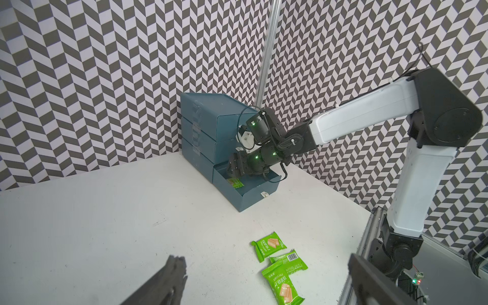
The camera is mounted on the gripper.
Keeping the bright green packet at 275,273 fixed, does the gripper need to slide rightward to come in line with it? True or false?
true
Out of reach or not: with a 30 cm straight-line reach from the fingertips, is the green cookie packet at 268,245 out of reach? True or false?
true
The gripper should line up with the bright green packet at 275,273. Does that mean moving down or up in the image?
down
Is a 8.7 cm forward movement of the gripper going to overshoot the bright green packet at 275,273 with the fingertips? True or false?
false
